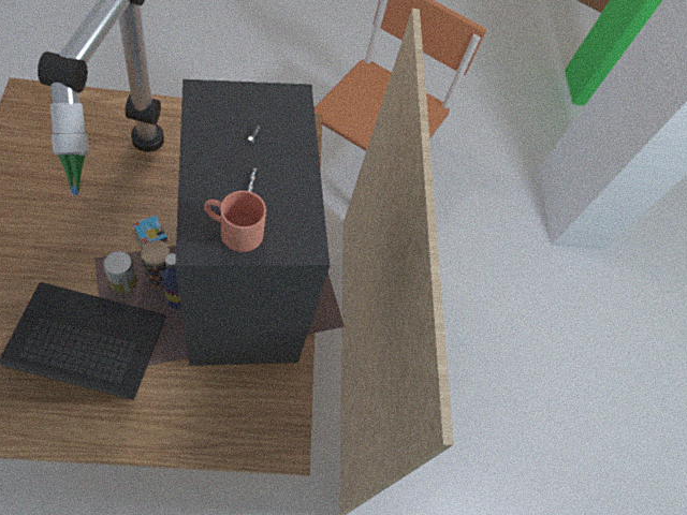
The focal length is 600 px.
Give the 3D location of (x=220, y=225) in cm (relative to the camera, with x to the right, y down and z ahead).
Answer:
(-23.5, -6.1, 114.5)

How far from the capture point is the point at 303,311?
52.14 inches

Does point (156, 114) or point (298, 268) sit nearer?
point (298, 268)

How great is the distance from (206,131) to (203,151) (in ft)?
0.178

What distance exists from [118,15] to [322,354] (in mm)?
1431

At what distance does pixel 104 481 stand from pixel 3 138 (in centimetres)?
116.5

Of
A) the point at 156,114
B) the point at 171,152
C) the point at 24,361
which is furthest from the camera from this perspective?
the point at 171,152

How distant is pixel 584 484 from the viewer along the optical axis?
2304 mm

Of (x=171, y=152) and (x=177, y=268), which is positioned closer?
(x=177, y=268)

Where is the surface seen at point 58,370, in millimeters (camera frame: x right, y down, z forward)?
(-716, 285, 1484)

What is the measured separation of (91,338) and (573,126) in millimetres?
2202

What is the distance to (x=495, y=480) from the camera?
225.1 cm

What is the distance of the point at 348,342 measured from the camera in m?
2.252

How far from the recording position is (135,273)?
5.310ft

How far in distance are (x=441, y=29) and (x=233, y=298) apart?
58.98 inches

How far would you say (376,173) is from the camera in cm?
202.1

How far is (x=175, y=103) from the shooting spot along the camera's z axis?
1.983 meters

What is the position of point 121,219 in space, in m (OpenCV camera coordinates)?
(-0.649, -0.112, 1.738)

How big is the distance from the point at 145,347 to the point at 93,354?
129 mm

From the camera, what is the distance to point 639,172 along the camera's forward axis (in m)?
2.351

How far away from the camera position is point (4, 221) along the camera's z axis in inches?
65.72

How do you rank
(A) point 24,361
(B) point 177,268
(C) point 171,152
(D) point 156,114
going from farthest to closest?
(C) point 171,152
(D) point 156,114
(A) point 24,361
(B) point 177,268

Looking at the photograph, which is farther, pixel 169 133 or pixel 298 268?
pixel 169 133
